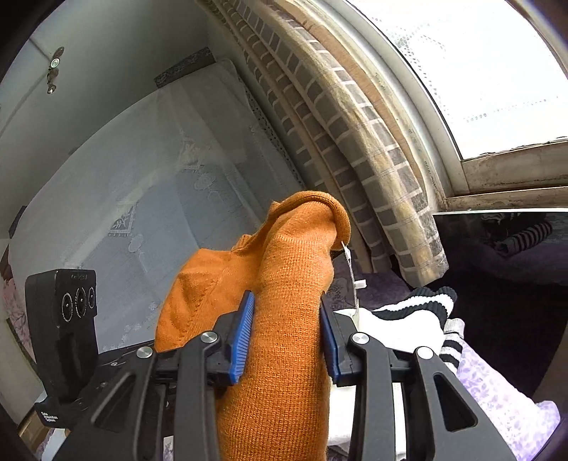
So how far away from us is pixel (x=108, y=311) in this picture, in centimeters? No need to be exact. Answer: 73 cm
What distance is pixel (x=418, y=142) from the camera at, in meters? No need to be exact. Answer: 0.40 m
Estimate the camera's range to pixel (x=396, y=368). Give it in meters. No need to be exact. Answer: 0.07 m
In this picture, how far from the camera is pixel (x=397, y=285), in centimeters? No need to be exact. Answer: 52 cm
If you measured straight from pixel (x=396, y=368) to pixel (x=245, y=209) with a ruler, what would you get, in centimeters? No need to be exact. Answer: 76 cm
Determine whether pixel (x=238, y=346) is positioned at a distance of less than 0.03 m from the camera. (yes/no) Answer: no
